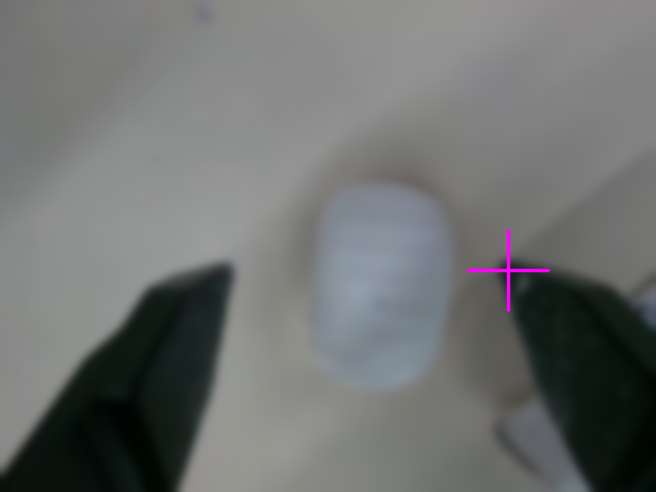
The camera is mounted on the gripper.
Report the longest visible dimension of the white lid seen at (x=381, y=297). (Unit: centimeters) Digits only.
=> 6.2
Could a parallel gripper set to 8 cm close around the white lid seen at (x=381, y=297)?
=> Yes
